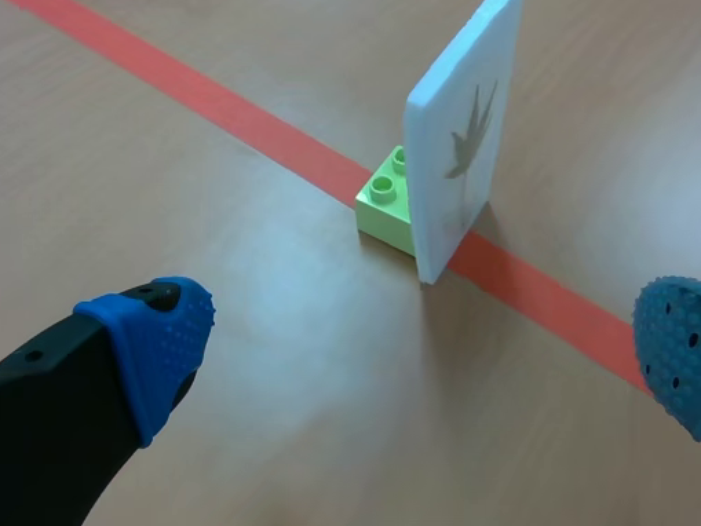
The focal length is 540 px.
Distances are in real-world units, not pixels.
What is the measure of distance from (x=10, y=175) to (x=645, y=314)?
23.9 cm

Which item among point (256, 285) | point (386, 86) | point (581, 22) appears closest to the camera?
point (256, 285)

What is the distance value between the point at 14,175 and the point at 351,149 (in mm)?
139

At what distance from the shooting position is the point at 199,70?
25.9cm

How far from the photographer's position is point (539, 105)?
243 mm

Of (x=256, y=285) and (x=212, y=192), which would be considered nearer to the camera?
(x=256, y=285)

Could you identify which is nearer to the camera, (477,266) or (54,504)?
(54,504)

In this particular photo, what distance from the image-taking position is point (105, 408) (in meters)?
0.086

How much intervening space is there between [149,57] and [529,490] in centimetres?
24.8

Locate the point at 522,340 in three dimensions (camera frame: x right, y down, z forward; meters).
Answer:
(0.060, 0.027, 0.186)

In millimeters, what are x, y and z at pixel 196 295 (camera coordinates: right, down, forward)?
(-29, 6, 104)

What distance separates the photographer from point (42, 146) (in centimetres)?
23.8

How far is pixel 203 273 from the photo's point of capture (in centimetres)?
20.4

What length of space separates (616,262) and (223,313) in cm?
14.7

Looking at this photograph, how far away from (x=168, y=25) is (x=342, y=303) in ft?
0.584

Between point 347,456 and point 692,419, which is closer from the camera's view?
point 692,419

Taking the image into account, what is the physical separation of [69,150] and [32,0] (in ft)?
0.362

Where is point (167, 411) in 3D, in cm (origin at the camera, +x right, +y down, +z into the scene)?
(-3.4, 2.7, 10.1)

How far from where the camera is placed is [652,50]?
260 mm

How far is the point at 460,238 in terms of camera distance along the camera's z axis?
20.2 centimetres

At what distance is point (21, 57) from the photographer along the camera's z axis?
10.47 inches

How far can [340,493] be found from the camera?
0.535ft

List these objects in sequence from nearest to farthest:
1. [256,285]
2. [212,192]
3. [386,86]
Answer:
[256,285] < [212,192] < [386,86]
